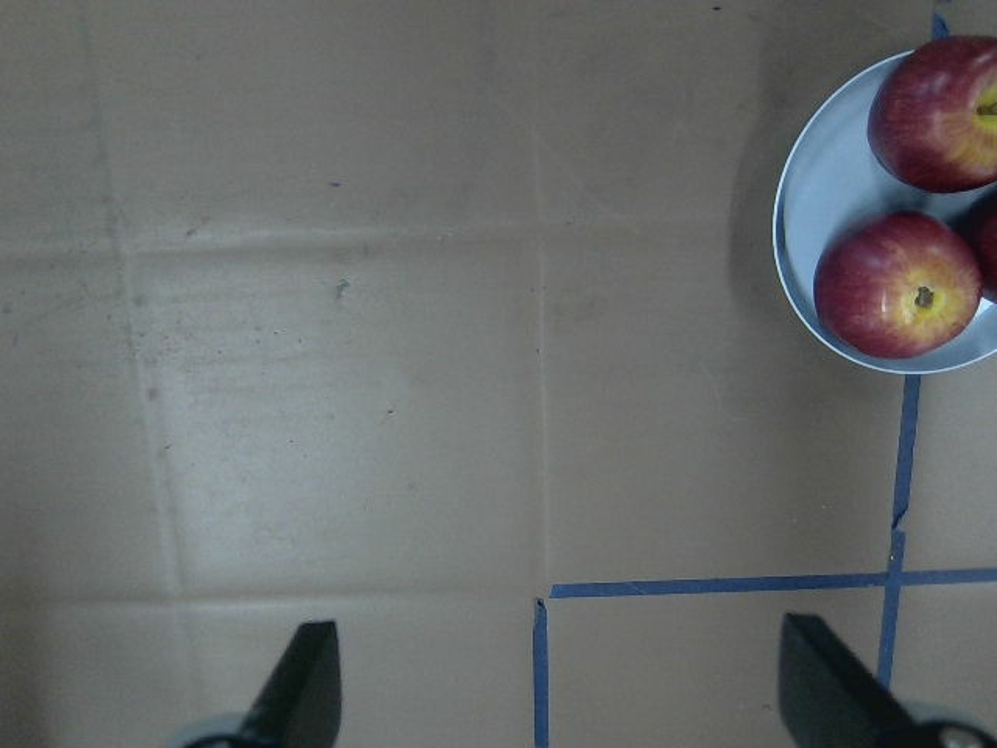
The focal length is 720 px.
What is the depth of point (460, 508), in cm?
46.7
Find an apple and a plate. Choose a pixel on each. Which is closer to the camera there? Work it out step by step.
Apple: pixel (898, 281), depth ≈ 36.9 cm
Plate: pixel (835, 186), depth ≈ 41.9 cm
Comparison: 36.9 < 41.9
Answer: apple
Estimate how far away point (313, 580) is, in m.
0.477
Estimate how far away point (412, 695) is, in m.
0.496
